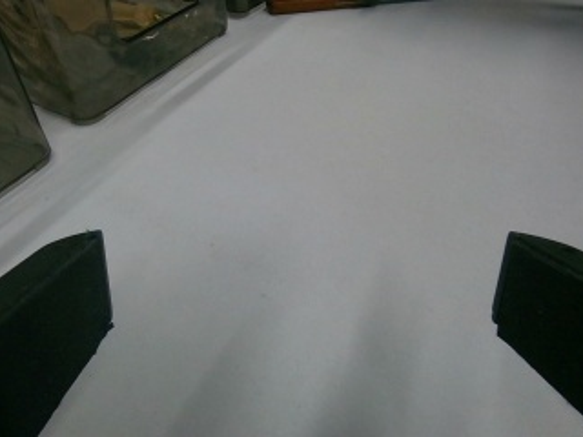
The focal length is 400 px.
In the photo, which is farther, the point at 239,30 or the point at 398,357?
the point at 239,30

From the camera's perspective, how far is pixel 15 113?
161 mm

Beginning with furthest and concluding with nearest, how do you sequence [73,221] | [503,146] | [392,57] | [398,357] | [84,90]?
1. [392,57]
2. [503,146]
3. [84,90]
4. [73,221]
5. [398,357]

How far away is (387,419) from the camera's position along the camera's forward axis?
0.414 ft

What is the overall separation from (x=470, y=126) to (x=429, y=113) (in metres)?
0.025

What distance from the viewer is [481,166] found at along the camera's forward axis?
0.714 ft

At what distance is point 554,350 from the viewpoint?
0.249ft

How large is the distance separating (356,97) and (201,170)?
4.58 inches

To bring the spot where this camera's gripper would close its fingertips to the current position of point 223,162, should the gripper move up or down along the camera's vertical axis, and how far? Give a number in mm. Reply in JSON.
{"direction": "up", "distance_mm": 36}

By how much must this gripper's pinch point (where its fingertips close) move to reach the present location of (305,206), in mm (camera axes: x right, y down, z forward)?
(4, -13, 71)

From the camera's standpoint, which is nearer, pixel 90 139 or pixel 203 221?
pixel 203 221

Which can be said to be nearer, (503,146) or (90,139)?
(90,139)

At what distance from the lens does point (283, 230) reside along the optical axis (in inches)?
6.86

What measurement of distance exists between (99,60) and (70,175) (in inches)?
2.45

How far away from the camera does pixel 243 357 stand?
135mm

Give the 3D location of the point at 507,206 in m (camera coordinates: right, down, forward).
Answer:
(0.105, -0.006, 0.198)

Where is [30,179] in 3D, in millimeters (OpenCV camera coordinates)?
(-124, -19, 179)

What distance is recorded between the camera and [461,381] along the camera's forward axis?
0.137 m

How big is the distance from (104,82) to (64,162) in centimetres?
4.9

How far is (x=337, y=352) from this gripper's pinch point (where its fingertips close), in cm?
4.9

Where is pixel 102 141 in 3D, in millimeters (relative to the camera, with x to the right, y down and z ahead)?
(-100, -41, 203)

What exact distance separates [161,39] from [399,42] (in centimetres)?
18.3

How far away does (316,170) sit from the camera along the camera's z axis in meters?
0.203

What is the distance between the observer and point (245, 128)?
0.728ft

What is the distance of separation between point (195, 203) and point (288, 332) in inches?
2.95

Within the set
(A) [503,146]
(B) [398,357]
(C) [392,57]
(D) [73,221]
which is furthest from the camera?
(C) [392,57]

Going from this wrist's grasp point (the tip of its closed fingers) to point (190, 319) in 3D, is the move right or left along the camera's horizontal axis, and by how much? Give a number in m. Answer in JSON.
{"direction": "left", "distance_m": 0.039}
